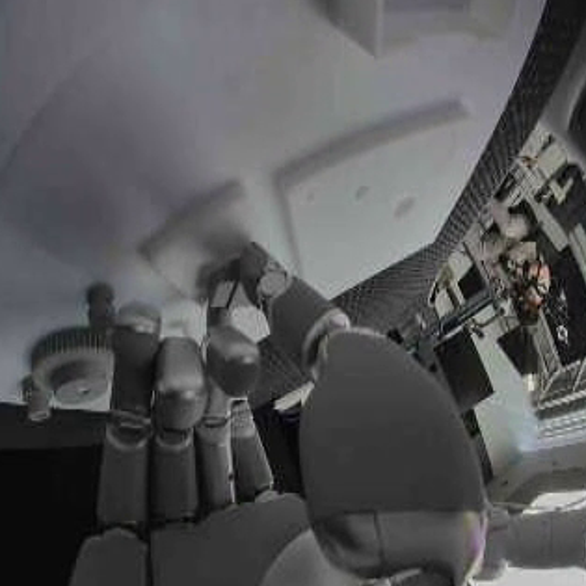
1. does the camera sit more than 10 centimeters from pixel (319, 281)
Yes or no?
yes
2. does the camera sit more than 30 centimeters from pixel (333, 222)
Yes or no?
no
3. does the camera sit more than 7 centimeters from pixel (244, 211)
Yes or no?
yes
4. does the camera sit more than 200 centimeters from pixel (438, 339)
Yes or no?
no
5. does the camera sit more than 14 centimeters from pixel (194, 196)
Yes or no?
no
6. does the camera sit more than 28 centimeters from pixel (211, 253)
Yes or no?
no
7. Work out how far pixel (75, 319) is from the camera's viewpoint.
I'd estimate 10.3 centimeters.
8. How far apart, point to point, are pixel (75, 319) and pixel (211, 253)?
It comes to 8.1 centimeters.
